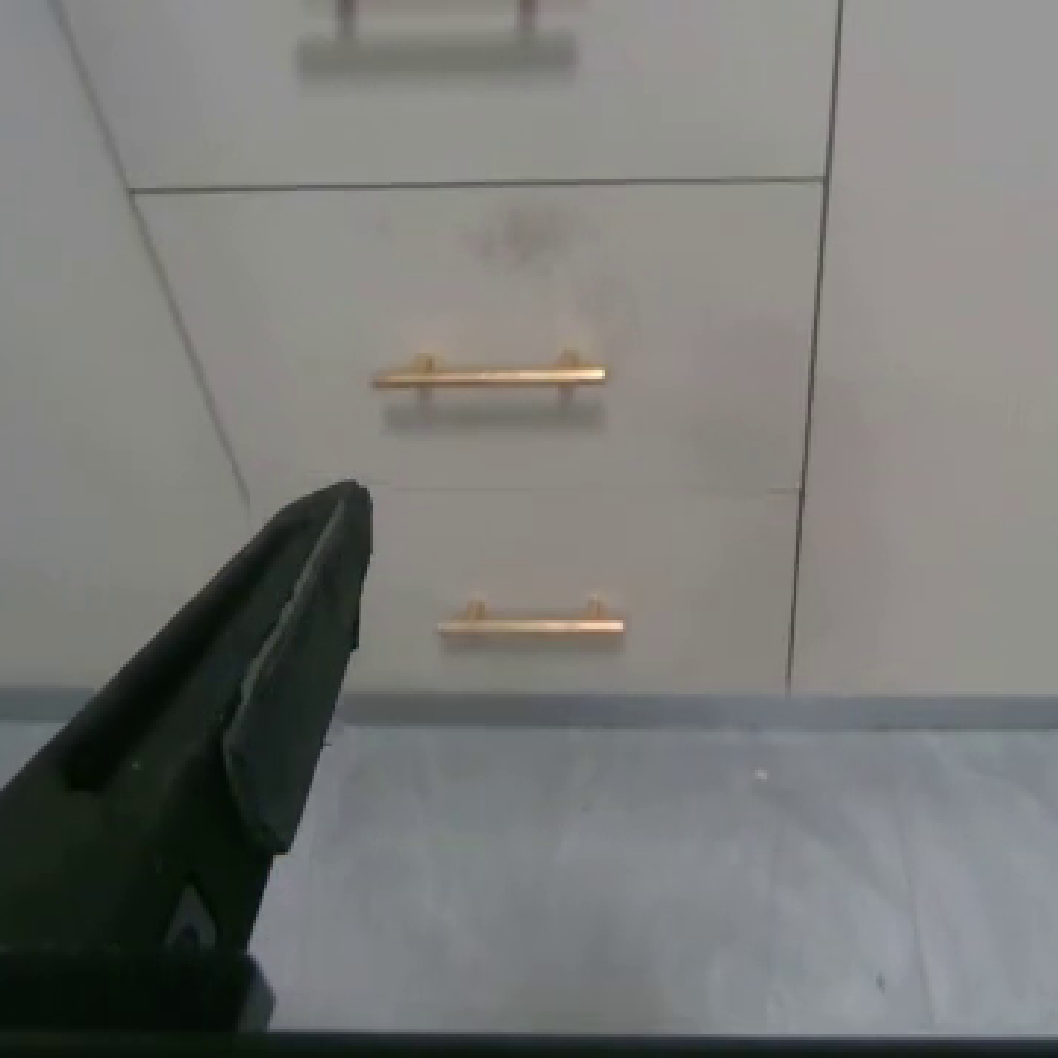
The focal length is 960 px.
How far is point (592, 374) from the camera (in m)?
0.641
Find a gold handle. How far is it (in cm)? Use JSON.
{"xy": [474, 621], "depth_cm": 81.8}
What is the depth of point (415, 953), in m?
0.770
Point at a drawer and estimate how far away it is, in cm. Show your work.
Position in the image: (656, 89)
Edges: (95, 94), (827, 94)
Apparent size = 827 - 95 = 732 px
True size ≈ 40.9 cm
Distance from the camera = focal length * true size / apparent size = 960 * 40.9 / 732 = 53.6 cm
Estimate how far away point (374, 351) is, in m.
0.645
